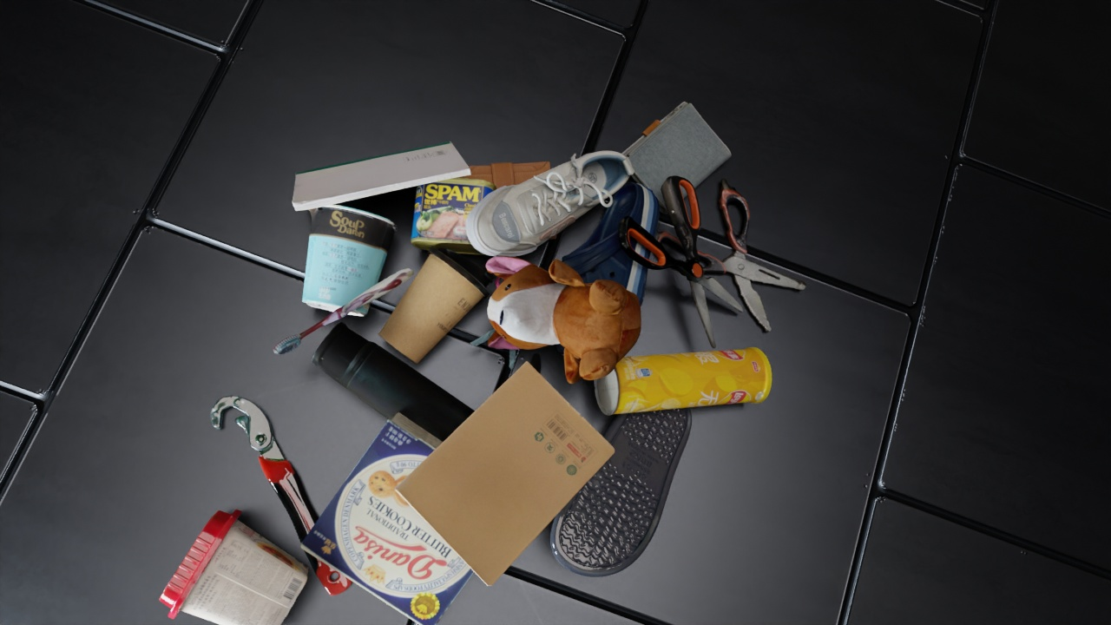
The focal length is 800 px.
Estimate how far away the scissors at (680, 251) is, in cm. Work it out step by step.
Edges: (617, 235), (714, 341)
Real size across the line of sight ≈ 18.0 cm
Size in pixels = √((714 − 617)² + (341 − 235)²) = 144 px
Distance = focal length × real size ÷ size in pixels = 800 × 18.0 ÷ 144 = 100.0 cm
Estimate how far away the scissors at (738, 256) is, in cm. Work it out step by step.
Edges: (666, 180), (770, 330)
Real size across the line of sight ≈ 24.7 cm
Size in pixels = √((770 − 666)² + (330 − 180)²) = 183 px
Distance = focal length × real size ÷ size in pixels = 800 × 24.7 ÷ 183 = 108.0 cm
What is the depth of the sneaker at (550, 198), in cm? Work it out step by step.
Edges: (467, 237), (634, 169)
Real size across the line of sight ≈ 22.3 cm
Size in pixels = √((634 − 467)² + (237 − 169)²) = 180 px
Distance = focal length × real size ÷ size in pixels = 800 × 22.3 ÷ 180 = 99.1 cm
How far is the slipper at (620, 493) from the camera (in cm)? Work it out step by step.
Edges: (669, 410), (578, 573)
Real size across the line of sight ≈ 22.8 cm
Size in pixels = √((669 − 578)² + (573 − 410)²) = 187 px
Distance = focal length × real size ÷ size in pixels = 800 × 22.8 ÷ 187 = 97.5 cm
